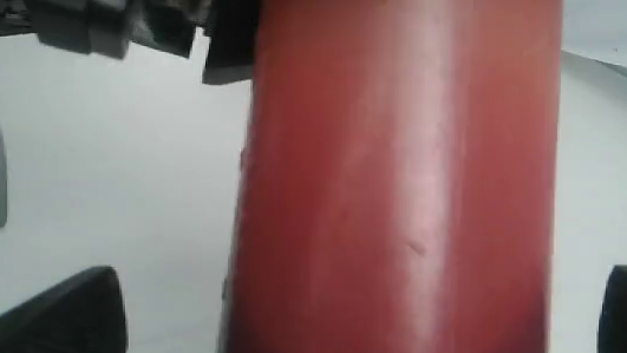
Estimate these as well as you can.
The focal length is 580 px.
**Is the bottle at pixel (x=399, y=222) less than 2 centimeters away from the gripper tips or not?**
Nope.

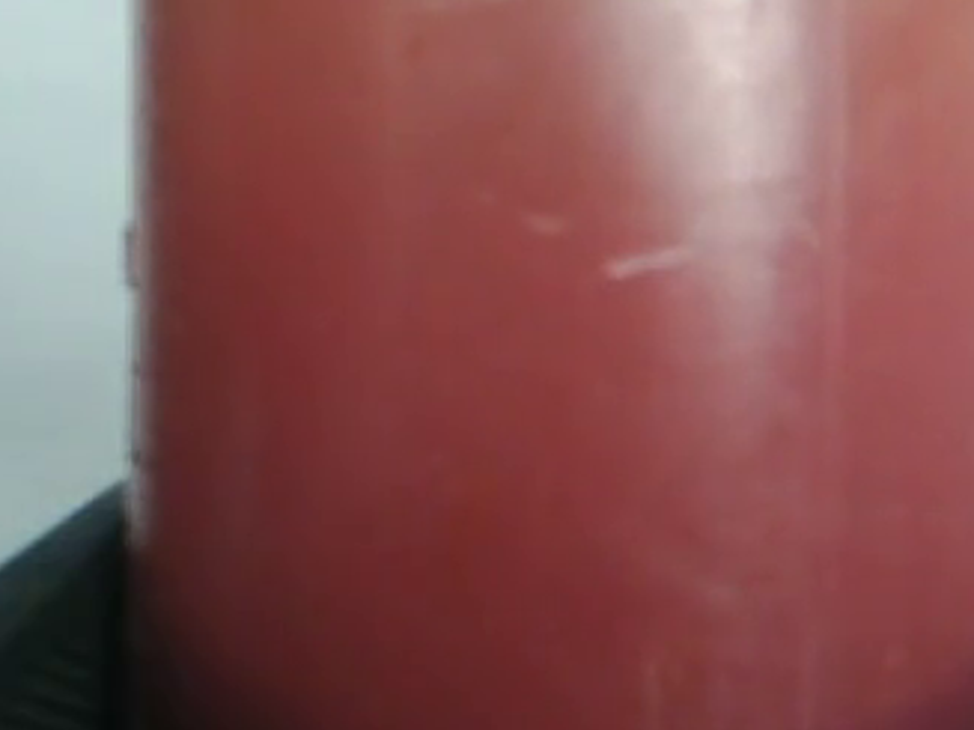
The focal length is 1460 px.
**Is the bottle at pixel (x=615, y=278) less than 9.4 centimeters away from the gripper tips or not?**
Yep.

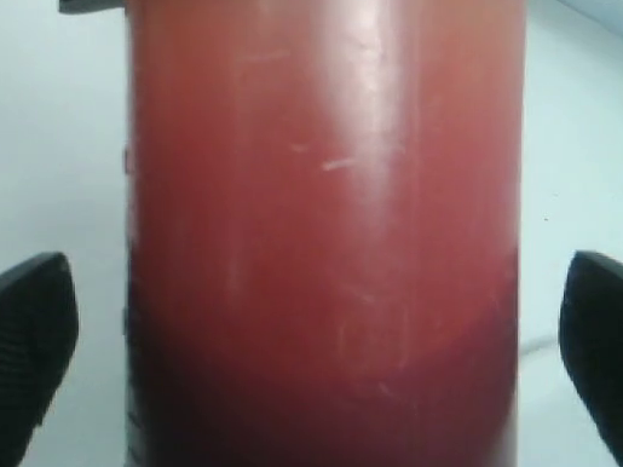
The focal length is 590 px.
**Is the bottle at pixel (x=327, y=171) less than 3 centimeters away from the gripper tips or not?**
Nope.

